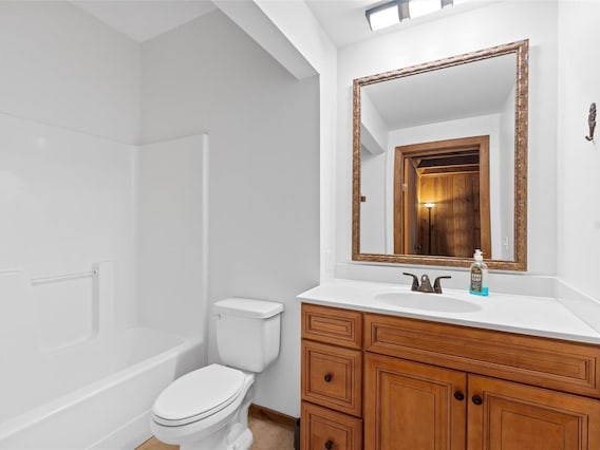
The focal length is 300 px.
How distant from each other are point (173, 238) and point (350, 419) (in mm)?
1721

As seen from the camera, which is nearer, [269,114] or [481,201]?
[481,201]

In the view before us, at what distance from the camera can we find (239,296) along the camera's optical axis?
6.69 feet

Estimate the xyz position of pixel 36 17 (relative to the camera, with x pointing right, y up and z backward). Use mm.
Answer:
(-1690, 1328, -1886)

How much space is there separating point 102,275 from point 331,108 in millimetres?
2048

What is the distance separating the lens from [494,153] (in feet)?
5.15

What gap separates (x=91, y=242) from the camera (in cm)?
218

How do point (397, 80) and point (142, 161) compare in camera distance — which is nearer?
point (397, 80)

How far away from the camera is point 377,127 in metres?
1.86

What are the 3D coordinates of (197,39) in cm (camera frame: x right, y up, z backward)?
(-78, 140, -225)

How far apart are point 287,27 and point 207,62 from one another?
1019 mm

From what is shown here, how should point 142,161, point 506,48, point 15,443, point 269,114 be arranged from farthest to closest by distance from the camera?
point 142,161
point 269,114
point 506,48
point 15,443

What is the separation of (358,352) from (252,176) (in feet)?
4.08

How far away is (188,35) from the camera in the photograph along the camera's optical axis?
229 cm

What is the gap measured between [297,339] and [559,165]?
163 centimetres

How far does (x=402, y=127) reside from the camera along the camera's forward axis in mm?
1790

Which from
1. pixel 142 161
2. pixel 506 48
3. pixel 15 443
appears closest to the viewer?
pixel 15 443

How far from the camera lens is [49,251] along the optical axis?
193 centimetres

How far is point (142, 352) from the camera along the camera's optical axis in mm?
2297

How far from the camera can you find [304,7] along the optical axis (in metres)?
1.60

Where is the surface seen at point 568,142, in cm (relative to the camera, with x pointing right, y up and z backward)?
(116, 36, -132)

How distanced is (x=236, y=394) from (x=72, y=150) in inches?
77.5
